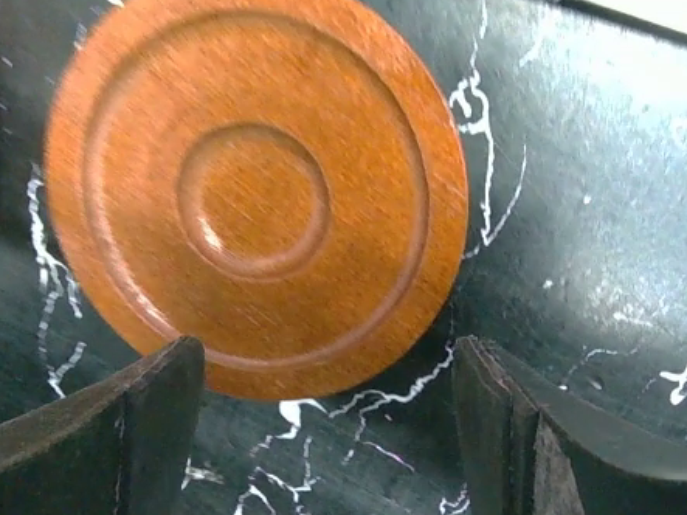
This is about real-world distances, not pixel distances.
* **the spot at pixel x=586, y=149–the spot at pixel x=196, y=309 distance:** 4 inches.
* **the spot at pixel x=286, y=306/the spot at pixel x=444, y=143 closer to camera:** The spot at pixel x=444, y=143.
* **the spot at pixel x=196, y=309 distance to camera:** 7 inches.
